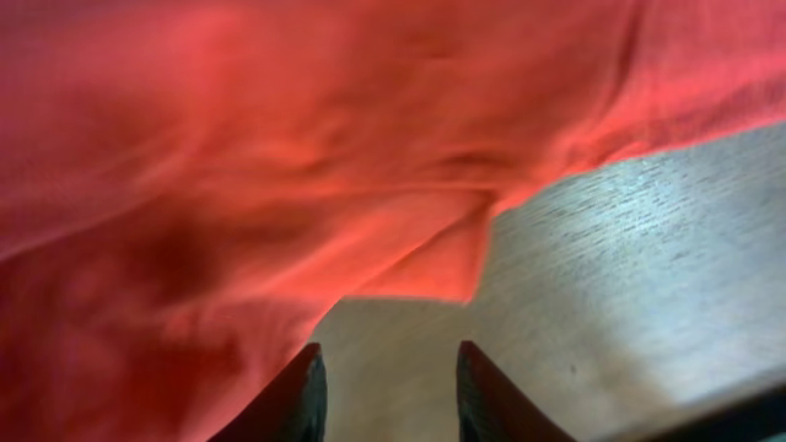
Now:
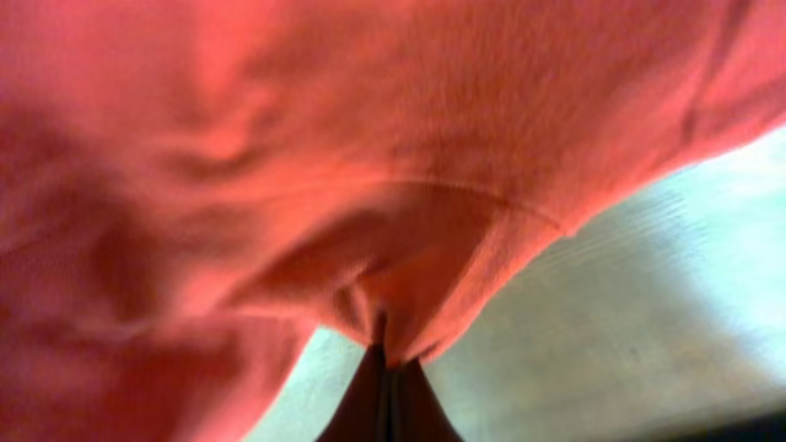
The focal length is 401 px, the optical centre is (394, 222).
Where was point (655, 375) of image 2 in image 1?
[589, 392]
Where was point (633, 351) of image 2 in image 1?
[571, 368]
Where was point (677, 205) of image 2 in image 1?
[598, 237]
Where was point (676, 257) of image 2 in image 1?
[599, 280]
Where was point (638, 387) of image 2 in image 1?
[575, 406]
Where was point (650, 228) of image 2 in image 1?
[580, 255]
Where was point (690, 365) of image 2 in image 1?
[615, 382]
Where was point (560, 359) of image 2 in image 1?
[513, 376]
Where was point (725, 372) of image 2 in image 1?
[641, 389]
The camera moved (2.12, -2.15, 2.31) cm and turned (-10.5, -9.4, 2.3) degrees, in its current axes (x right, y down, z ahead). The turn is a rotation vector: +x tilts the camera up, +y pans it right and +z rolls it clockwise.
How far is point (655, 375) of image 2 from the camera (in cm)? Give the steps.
In image 1: (589, 392)
Lens distortion: small
Without the rotation = (589, 392) rotated by (10.5, 9.4, -2.3) degrees = (669, 313)
Disparity in y = 313 - 375 = -62 px
Pixels from centre = 313 - 222 = 91 px
Depth = (focal length * move down - pixels from centre * move ahead) / disparity = (401 * (-2.15) - 91 * 2.31) / (-62) = (-862.15 - 210.21) / (-62) = -1072.36 / (-62) = 17.3 cm
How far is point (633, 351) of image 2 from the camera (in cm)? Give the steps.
In image 1: (571, 368)
Lens distortion: small
Without the rotation = (571, 368) rotated by (10.5, 9.4, -2.3) degrees = (650, 290)
Disparity in y = 290 - 351 = -61 px
Pixels from centre = 290 - 222 = 68 px
Depth = (focal length * move down - pixels from centre * move ahead) / disparity = (401 * (-2.15) - 68 * 2.31) / (-61) = (-862.15 - 157.08) / (-61) = -1019.23 / (-61) = 16.7 cm
